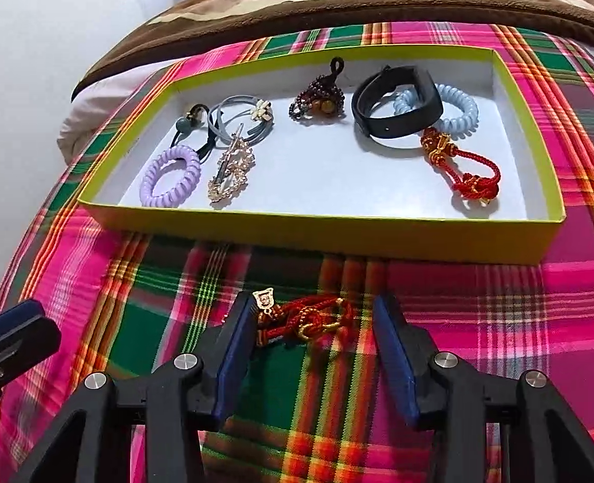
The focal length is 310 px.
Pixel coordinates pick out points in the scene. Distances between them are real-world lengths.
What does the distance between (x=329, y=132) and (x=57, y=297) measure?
0.764ft

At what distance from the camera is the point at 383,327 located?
0.330 feet

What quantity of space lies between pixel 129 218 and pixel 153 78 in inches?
12.22

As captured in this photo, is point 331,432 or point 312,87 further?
point 312,87

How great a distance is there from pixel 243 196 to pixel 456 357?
14.2 cm

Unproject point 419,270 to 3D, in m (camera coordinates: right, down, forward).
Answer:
(0.052, 0.013, 0.127)

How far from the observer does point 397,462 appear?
8.9cm

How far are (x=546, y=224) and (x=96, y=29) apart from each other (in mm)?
1888

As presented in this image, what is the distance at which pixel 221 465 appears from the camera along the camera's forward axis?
0.10 m

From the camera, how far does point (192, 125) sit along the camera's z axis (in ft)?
0.80

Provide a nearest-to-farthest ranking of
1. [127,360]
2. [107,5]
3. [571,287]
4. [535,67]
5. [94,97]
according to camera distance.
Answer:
[571,287], [127,360], [535,67], [94,97], [107,5]

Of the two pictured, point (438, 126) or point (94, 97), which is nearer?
point (438, 126)

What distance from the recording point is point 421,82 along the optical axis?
15.5 centimetres

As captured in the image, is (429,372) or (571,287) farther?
(571,287)

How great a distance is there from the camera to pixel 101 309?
16.7cm

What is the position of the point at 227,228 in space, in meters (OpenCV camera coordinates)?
(-0.032, -0.006, 0.144)

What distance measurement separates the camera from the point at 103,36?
1.17 m

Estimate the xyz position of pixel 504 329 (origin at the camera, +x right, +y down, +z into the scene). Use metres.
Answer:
(0.083, 0.037, 0.103)

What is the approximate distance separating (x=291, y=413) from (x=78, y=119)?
77.8 cm

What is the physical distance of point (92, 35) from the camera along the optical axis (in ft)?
3.60

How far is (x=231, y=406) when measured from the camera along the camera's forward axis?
7.7cm

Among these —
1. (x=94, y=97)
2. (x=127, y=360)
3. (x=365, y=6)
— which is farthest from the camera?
(x=94, y=97)

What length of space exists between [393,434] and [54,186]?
0.39 meters
